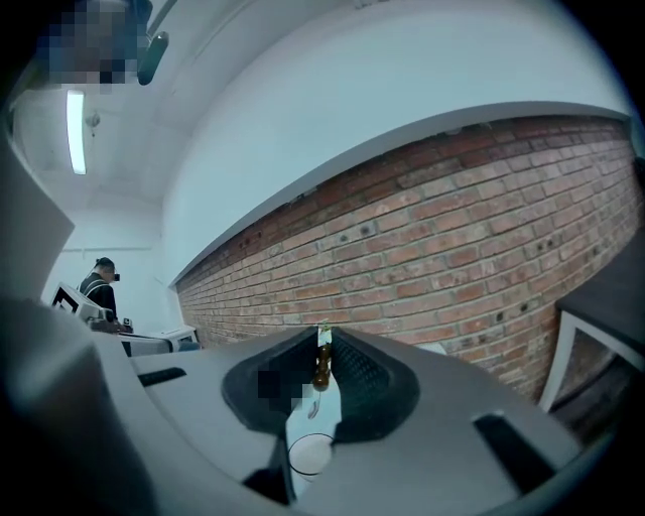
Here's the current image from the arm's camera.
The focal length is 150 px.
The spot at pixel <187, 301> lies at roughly 158.7 cm from the camera.
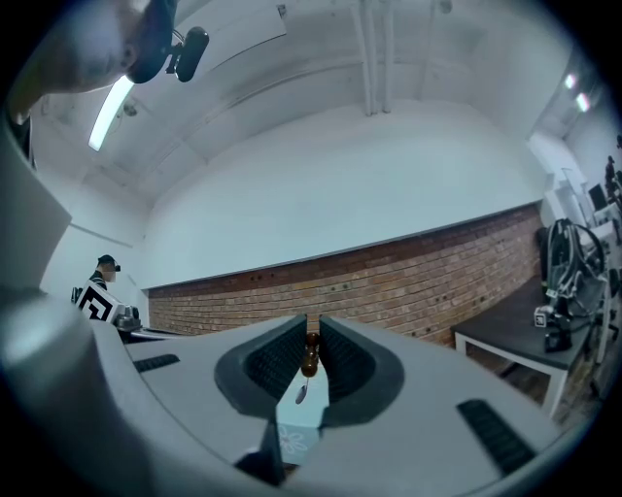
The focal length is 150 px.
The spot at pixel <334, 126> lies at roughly 118.5 cm from the camera.
